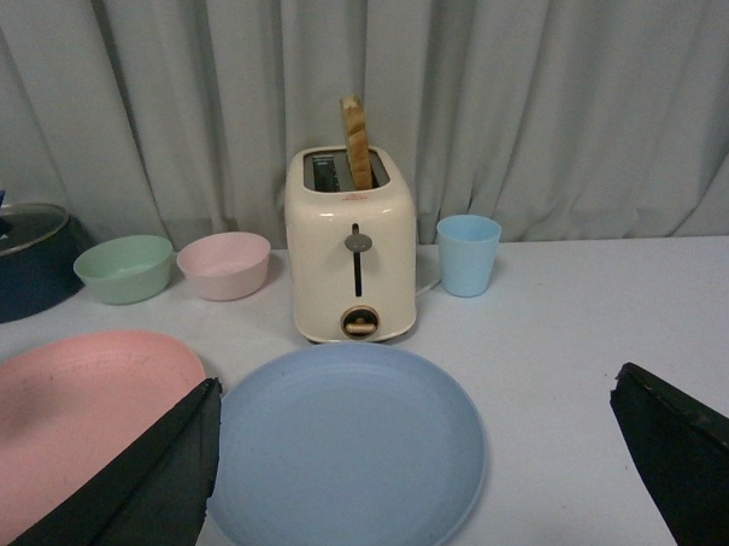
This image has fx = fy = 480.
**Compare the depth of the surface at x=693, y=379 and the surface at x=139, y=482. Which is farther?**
The surface at x=693, y=379

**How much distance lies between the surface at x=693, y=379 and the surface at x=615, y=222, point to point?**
Approximately 11.5 inches

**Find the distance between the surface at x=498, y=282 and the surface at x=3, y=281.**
Approximately 23.3 inches

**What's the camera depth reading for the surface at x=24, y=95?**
Approximately 22.0 inches

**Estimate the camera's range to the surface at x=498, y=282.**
Approximately 24.7 inches

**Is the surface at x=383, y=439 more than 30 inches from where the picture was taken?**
No

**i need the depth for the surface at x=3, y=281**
Approximately 21.0 inches

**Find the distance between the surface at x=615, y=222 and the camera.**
Approximately 27.5 inches

